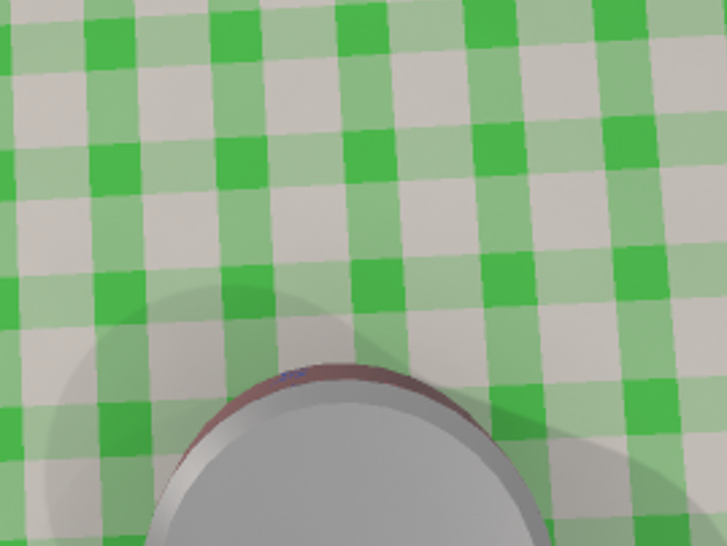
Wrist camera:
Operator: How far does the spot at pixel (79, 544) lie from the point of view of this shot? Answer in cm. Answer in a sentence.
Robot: Looking through the camera, the spot at pixel (79, 544) is about 26.0 cm away.
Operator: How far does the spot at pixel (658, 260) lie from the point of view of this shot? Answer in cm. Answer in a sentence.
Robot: Looking through the camera, the spot at pixel (658, 260) is about 26.3 cm away.
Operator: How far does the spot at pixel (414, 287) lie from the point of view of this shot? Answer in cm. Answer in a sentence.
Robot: Looking through the camera, the spot at pixel (414, 287) is about 26.1 cm away.
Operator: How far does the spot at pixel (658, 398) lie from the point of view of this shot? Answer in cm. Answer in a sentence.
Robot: Looking through the camera, the spot at pixel (658, 398) is about 26.5 cm away.
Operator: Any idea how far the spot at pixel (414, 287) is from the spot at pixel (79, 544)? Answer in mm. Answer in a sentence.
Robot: The Euclidean distance from the spot at pixel (414, 287) to the spot at pixel (79, 544) measures 99 mm.
